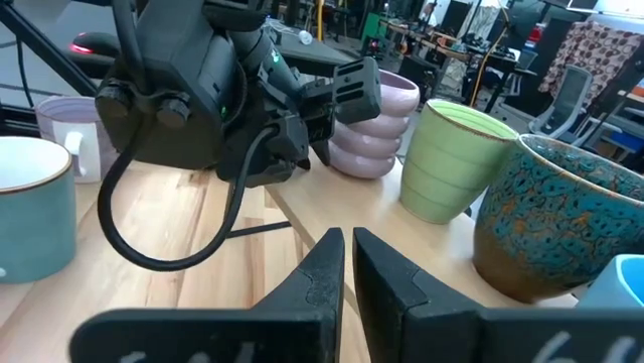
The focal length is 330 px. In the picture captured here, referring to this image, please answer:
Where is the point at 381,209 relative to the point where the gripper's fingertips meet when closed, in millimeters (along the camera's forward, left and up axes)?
(217, -52, -8)

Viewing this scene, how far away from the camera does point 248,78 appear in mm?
231

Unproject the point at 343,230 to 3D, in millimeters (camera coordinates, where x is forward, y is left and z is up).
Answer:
(283, -21, -41)

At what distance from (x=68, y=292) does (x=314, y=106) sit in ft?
1.012

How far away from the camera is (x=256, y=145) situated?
224 millimetres

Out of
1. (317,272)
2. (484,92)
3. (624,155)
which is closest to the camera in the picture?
(317,272)

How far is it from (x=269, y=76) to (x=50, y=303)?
1.000 ft

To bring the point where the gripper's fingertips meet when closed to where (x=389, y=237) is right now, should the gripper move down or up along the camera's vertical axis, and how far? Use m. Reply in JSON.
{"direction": "down", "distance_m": 0.030}

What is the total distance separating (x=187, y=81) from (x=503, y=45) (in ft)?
14.724

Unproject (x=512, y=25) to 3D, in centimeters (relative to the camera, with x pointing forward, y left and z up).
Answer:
(365.3, -219.6, 178.0)

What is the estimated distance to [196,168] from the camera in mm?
195

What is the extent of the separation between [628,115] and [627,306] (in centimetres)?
442.8

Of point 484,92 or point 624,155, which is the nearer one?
point 624,155

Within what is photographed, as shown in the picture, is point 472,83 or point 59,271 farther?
point 472,83

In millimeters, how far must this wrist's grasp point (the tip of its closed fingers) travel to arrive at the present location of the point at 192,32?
129

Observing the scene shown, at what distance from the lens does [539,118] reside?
3.026 metres

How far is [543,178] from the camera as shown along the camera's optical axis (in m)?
0.208

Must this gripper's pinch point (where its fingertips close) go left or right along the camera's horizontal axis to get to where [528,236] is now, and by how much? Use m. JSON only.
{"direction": "right", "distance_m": 0.134}

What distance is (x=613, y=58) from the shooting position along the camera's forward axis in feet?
12.160

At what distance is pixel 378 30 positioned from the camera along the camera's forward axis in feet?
15.003

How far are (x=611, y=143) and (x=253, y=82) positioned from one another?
4.283m

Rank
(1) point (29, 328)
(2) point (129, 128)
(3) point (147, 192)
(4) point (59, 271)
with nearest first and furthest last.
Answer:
(2) point (129, 128) < (1) point (29, 328) < (4) point (59, 271) < (3) point (147, 192)

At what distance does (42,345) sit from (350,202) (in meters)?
0.301

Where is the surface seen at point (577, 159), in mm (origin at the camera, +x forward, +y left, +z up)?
(267, -214, 19)

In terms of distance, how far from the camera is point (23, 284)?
321 mm

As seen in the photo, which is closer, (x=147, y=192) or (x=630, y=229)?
(x=630, y=229)

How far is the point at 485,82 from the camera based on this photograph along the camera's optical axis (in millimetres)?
3882
